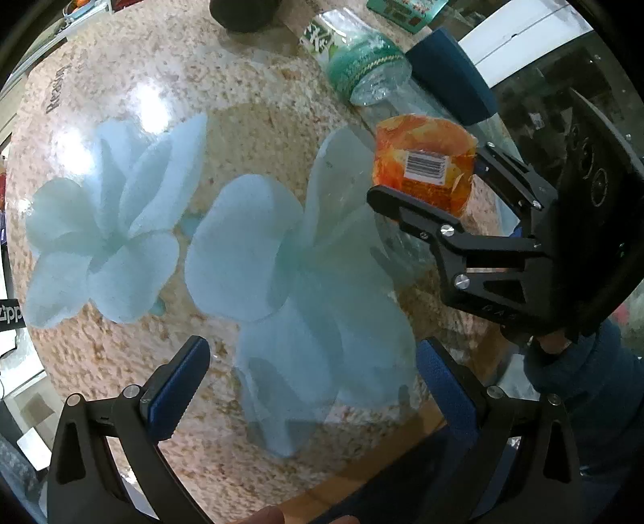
Question: I'm wondering how far the spot at pixel column 205, row 132 is from the orange cup @ column 425, row 161.
a) 9.1 cm b) 14.1 cm
Answer: b

Question: I'm wondering how far the spot at pixel column 461, row 258 is from the spot at pixel column 184, row 322.
a) 15.5 cm b) 28.5 cm c) 8.5 cm d) 4.6 cm
Answer: a

Question: I'm wondering how far the spot at pixel column 350, row 254 is from the spot at pixel column 383, row 423.
a) 13.9 cm b) 8.1 cm
Answer: a

Question: I'm wondering how far the spot at pixel column 316, row 258 is from the spot at pixel column 396, row 323.
a) 4.6 cm b) 7.8 cm c) 13.2 cm
Answer: b

Question: Pick the nearer of the spot at pixel column 396, row 323 and the orange cup @ column 425, row 161.
a) the orange cup @ column 425, row 161 b) the spot at pixel column 396, row 323
Answer: a

Question: camera to the spot at pixel column 461, row 258 distance pls
a) 2.3 cm b) 4.9 cm c) 1.1 cm d) 10.5 cm
Answer: d

Question: I want the one farther from the camera, the spot at pixel column 184, row 322 or the spot at pixel column 316, row 258.
a) the spot at pixel column 316, row 258 b) the spot at pixel column 184, row 322
Answer: a

